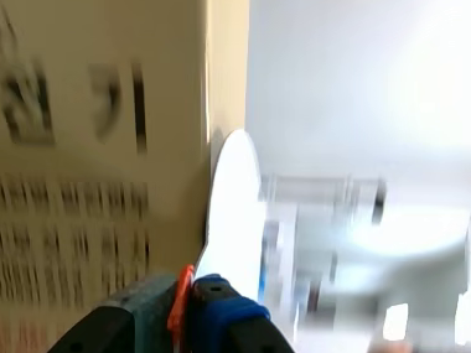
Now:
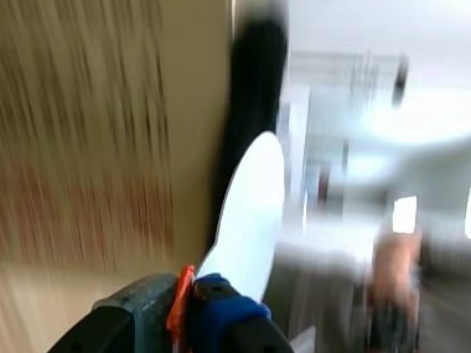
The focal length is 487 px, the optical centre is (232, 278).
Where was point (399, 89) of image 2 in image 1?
[379, 208]
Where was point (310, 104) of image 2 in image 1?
[297, 221]
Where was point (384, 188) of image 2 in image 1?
[374, 298]
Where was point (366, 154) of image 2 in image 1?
[353, 265]
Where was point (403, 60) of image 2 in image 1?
[381, 183]
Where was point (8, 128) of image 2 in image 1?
[14, 290]
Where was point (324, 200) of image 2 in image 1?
[315, 310]
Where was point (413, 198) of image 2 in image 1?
[404, 305]
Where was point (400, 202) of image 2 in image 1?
[392, 309]
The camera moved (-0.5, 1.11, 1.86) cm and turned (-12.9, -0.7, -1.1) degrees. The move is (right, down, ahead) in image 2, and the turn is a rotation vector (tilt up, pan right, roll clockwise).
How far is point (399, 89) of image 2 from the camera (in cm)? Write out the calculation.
Match in image 1: (379, 208)
Lens distortion: small
Corrected for the turn = (379, 208) rotated by (12.9, 0.7, 1.1) degrees = (397, 93)
Shift in y = 93 - 89 = 4 px, too small to triangulate
Depth ≈ 233.7 cm
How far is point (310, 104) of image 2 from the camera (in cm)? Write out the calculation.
Match in image 1: (297, 221)
Lens distortion: small
Corrected for the turn = (297, 221) rotated by (12.9, 0.7, 1.1) degrees = (309, 106)
Shift in y = 106 - 104 = 2 px, too small to triangulate
Depth ≈ 246.7 cm
